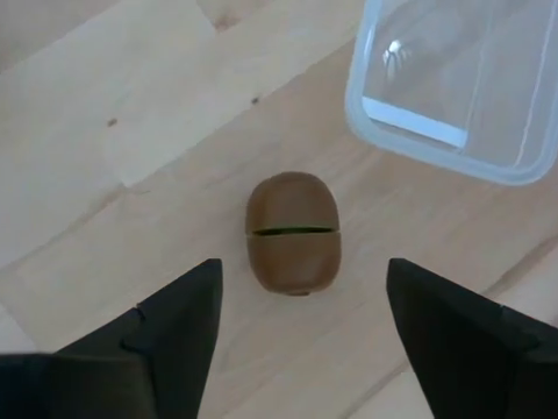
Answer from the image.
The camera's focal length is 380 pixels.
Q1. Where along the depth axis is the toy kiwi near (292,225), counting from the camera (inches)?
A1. 7.3 in.

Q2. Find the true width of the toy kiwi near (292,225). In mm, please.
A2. 48 mm.

